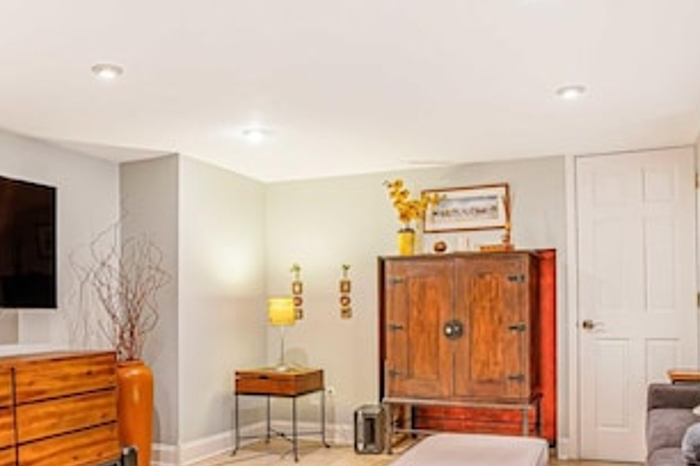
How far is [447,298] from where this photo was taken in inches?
202

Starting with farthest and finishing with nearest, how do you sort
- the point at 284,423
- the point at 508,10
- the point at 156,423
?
the point at 284,423 > the point at 156,423 > the point at 508,10

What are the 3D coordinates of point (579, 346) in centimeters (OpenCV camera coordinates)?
(171, 87, 538)

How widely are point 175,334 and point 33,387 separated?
1.40 m

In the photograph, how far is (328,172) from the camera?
5963 mm

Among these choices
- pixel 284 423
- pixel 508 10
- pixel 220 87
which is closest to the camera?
pixel 508 10

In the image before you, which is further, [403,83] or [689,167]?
[689,167]

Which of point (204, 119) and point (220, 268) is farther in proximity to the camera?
point (220, 268)

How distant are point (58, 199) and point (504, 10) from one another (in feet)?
10.5

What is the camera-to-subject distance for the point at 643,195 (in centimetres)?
535

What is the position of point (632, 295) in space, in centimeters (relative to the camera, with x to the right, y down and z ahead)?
(203, 49, 530)

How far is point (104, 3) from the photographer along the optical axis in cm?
270

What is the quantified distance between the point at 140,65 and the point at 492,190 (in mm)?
3160

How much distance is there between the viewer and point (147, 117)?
4.17 m

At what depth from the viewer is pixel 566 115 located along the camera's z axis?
4415 mm

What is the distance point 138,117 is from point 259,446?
9.43 feet

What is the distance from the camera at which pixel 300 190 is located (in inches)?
245

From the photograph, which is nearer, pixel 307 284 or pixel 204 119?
pixel 204 119

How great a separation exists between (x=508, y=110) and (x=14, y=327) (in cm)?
329

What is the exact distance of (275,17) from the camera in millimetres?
2888

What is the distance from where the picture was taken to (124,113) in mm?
4068

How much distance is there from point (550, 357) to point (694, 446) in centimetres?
351

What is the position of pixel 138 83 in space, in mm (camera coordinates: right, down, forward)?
(-1071, -734, 3577)
